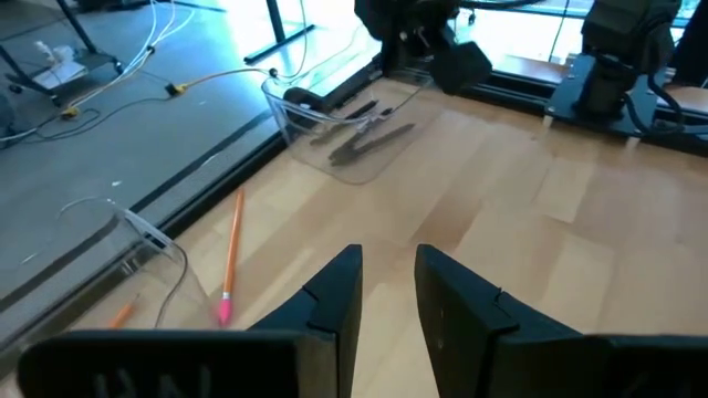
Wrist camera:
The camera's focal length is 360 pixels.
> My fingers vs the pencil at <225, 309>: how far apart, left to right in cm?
14.3 cm to the left
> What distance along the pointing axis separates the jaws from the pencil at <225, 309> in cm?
20.2 cm
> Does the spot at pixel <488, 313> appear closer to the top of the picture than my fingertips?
no
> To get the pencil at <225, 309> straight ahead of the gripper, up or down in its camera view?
down
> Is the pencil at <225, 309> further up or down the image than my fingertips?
down
